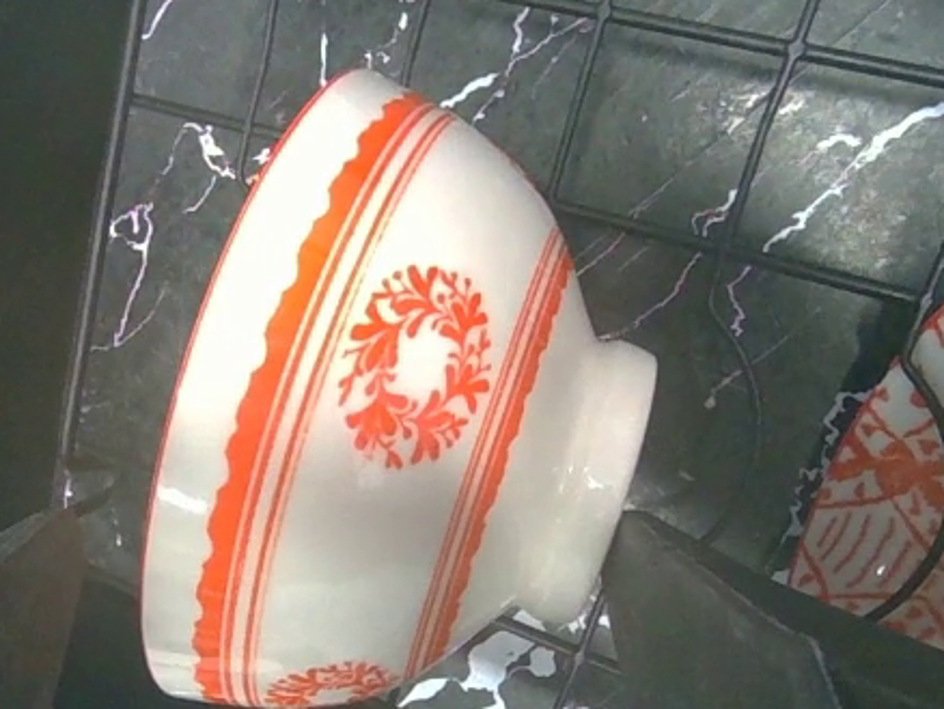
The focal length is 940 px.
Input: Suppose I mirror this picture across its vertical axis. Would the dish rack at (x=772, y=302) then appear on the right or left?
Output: Left
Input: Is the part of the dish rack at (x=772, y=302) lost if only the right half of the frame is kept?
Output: No
